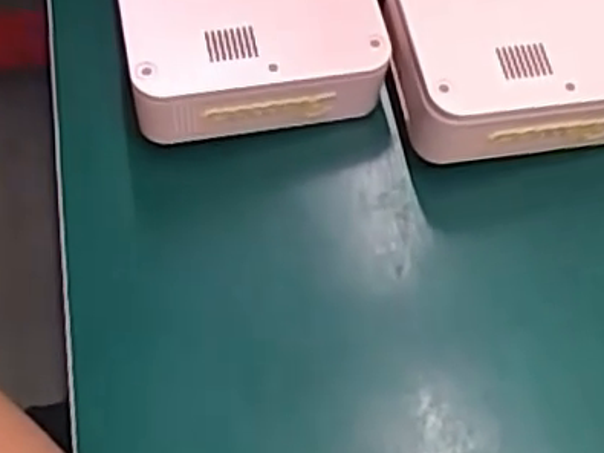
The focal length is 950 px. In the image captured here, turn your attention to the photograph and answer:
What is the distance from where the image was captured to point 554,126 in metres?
0.445

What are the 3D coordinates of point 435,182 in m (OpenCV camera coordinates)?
(0.067, -0.022, 0.473)

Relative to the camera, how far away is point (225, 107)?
45.5cm

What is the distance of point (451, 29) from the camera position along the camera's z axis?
493mm

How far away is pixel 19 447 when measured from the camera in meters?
0.377

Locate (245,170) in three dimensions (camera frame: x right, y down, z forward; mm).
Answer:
(-30, -30, 508)

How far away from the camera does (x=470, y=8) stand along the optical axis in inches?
19.19

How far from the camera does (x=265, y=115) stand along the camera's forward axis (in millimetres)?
470

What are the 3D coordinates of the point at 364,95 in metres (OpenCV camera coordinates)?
(0.032, -0.067, 0.478)

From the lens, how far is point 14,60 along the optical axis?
125.9cm

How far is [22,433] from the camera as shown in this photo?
1.274 ft

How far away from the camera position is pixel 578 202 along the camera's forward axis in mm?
472
